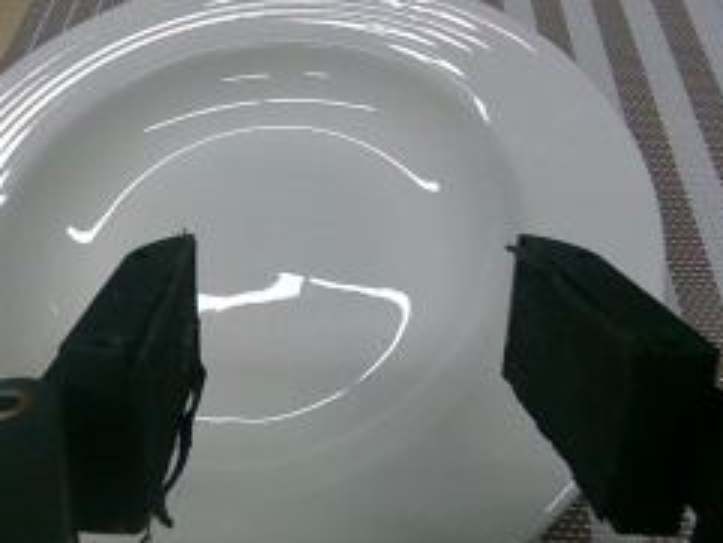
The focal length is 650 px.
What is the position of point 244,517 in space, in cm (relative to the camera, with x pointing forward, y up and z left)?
(14.3, -5.4, 2.6)

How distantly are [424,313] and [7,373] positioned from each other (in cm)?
11.4

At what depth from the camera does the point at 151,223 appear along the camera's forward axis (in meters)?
0.210

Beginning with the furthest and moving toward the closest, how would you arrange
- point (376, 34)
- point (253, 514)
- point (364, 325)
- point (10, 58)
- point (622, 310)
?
point (10, 58) → point (376, 34) → point (364, 325) → point (253, 514) → point (622, 310)

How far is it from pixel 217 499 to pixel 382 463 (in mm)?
39

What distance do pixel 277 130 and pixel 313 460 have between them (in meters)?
0.119

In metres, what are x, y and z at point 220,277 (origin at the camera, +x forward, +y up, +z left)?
(0.199, -0.002, 0.044)

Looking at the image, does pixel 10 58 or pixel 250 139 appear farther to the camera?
pixel 10 58

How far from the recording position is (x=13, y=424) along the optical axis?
6.0 centimetres

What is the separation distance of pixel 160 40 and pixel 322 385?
0.448 feet

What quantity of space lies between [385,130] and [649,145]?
0.289 feet

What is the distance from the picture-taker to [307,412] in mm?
172

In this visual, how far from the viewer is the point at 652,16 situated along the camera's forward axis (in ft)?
0.852

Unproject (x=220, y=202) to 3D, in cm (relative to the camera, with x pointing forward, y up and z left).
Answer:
(21.4, 2.3, 4.7)

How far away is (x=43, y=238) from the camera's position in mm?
197

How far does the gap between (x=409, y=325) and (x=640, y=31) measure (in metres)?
0.157

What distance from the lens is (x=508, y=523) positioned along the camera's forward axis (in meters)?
0.132

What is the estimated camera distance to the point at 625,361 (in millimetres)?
72

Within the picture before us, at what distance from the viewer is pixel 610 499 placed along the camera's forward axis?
2.99 inches

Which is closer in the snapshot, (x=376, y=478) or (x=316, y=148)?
(x=376, y=478)

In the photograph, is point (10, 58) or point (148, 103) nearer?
point (148, 103)

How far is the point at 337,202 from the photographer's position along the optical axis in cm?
21.2

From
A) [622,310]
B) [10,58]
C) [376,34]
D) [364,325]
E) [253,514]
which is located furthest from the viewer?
[10,58]
